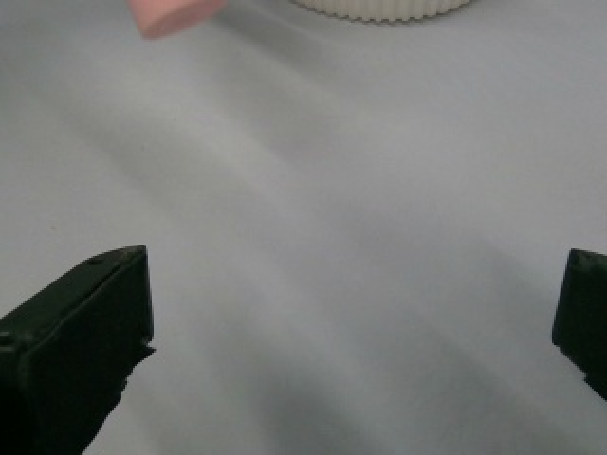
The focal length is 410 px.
Out of the point at 577,285 and the point at 408,152, which is closer in?
=> the point at 577,285
How far does the point at 351,234 lie from the point of view of this shot? Use millimetres.
=> about 146 millimetres
Say which is more distant from the camera: the point at 480,145 or the point at 42,124.
=> the point at 42,124
Tell me the distance from the viewpoint to the point at 93,122. Use millimetres.
=> about 205 millimetres
What is the distance between the point at 577,285 and the point at 465,275, measured point to point? Use millimetres.
=> about 50 millimetres
